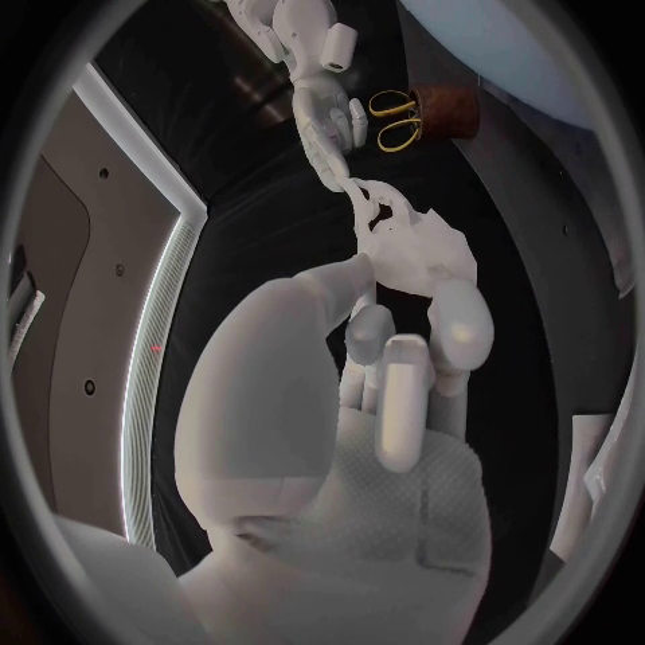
What's the length of the vector from the spot at pixel [251, 182] to the spot at pixel [214, 149] in cm?
~31.4 centimeters.
In this picture, how far from the camera is the spot at pixel [178, 341] in cm?
~85.1 centimeters.
What is the distance between the camera and the spot at pixel [214, 149] in cm?
~80.5 centimeters.
Estimate the distance between the camera and the spot at pixel [258, 168]. In cm, please.
~92.7 centimeters.
Which one is less deep in the scene, the spot at pixel [251, 182] or the spot at pixel [265, 140]?
The spot at pixel [265, 140].
From where this photo was taken, how far away is the spot at pixel [207, 167] in cm?
~89.0 centimeters.
I'd like the distance from the camera to the spot at pixel [281, 153]. In cm, please.
~85.9 centimeters.
I need the actual distance from the spot at pixel [281, 153] to the spot at pixel [178, 341], not the on-screen one. In cm, please.
~105.2 centimeters.
